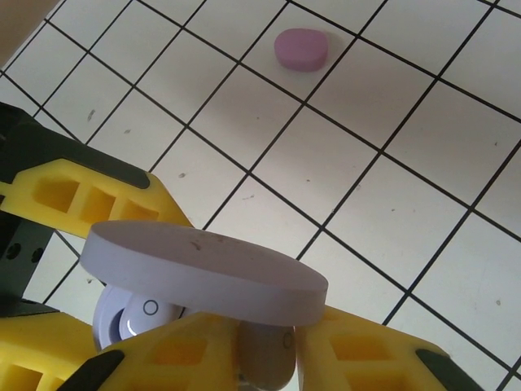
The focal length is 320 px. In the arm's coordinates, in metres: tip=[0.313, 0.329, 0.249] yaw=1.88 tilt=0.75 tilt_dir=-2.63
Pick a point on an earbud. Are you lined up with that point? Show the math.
Earbud: pixel (145, 314)
Where the gripper would land if lowered vertically: (267, 317)
Gap right in the image ≈ -0.030 m
Gap up in the image ≈ 0.002 m
Image right, in the arm's axes = (cos(yaw), sin(yaw)) = (cos(1.88), sin(1.88)) = (-0.304, 0.953)
Image up, in the arm's axes = (-sin(yaw), cos(yaw)) = (-0.953, -0.304)
Move = gap right · image right + gap up · image up = -0.030 · (-0.304, 0.953) + 0.002 · (-0.953, -0.304) = (0.007, -0.029) m
Target = tip + move = (0.313, 0.329) + (0.007, -0.029) = (0.320, 0.300) m
Length of the move = √(0.007² + (-0.029)²) = 0.030 m
Lined up (within 0.02 m)? 0.030 ≥ 0.02, so no
